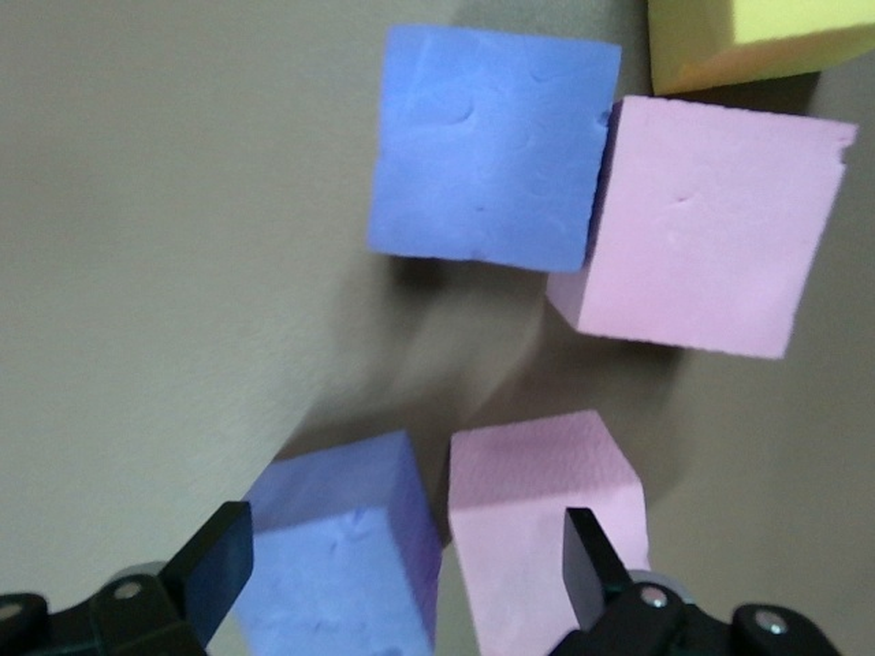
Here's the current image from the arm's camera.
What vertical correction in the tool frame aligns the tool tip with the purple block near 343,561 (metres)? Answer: 0.009 m down
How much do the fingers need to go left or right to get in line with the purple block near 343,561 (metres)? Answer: 0.020 m left
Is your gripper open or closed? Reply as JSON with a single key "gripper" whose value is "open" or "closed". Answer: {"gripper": "open"}
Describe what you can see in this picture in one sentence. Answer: Several foam-like blocks in blue, pink and yellow sit on a plain greyish-beige surface, with two black gripper fingers reaching in from the bottom of the view.
